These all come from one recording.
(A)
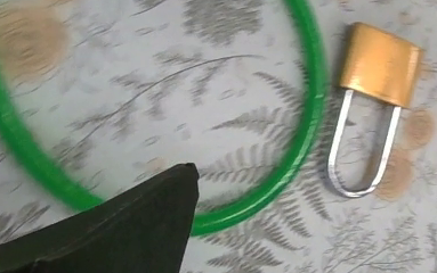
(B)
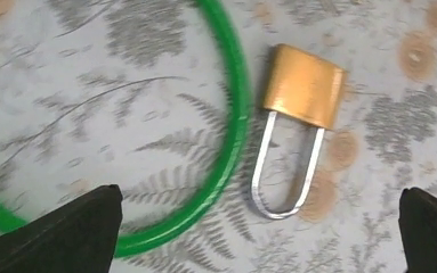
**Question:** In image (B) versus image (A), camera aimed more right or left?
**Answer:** right

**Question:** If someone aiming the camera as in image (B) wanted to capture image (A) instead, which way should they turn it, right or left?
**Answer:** left

